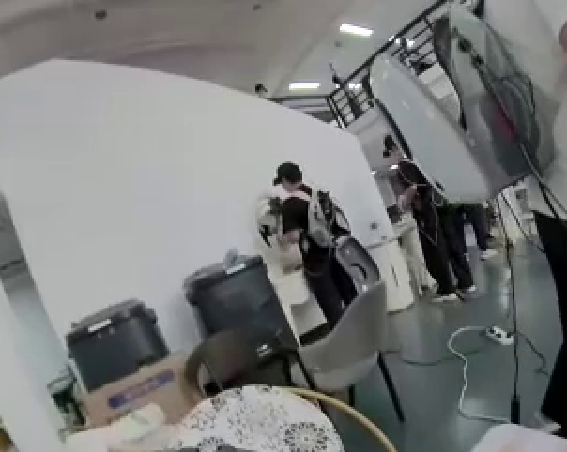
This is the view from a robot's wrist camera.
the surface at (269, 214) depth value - 2.83 meters
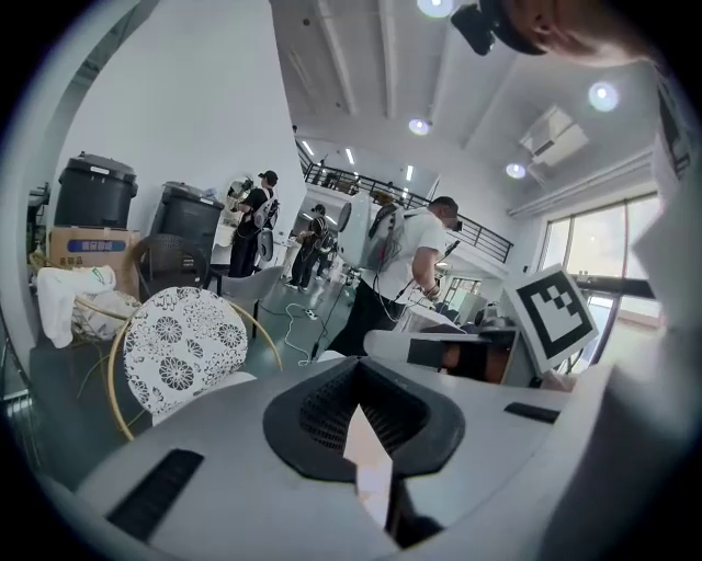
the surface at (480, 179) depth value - 4.08 meters
